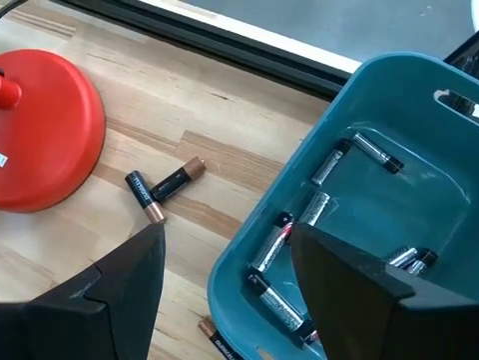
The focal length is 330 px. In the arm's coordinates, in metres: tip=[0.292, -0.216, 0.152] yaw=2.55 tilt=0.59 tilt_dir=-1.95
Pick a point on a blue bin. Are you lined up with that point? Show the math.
Blue bin: at (438, 206)
Spot straight below the gripper: (238, 243)
Gap right in the picture ~ 0.156 m
Gap up in the picture ~ 0.030 m
Picture right, in the arm's axes = (cos(yaw), sin(yaw)) = (cos(2.55), sin(2.55)) = (-0.830, 0.558)
Picture up, in the arm's axes = (-sin(yaw), cos(yaw)) = (-0.558, -0.830)
Move = gap right * picture right + gap up * picture up = 0.156 * (-0.830, 0.558) + 0.030 * (-0.558, -0.830) = (-0.146, 0.062) m
Goal = tip + move = (0.292, -0.216) + (-0.146, 0.062) = (0.146, -0.154) m
Length of the move = sqrt((-0.146)**2 + 0.062**2) = 0.159 m
Lined up (within 0.02 m)? 0.159 >= 0.02, so no
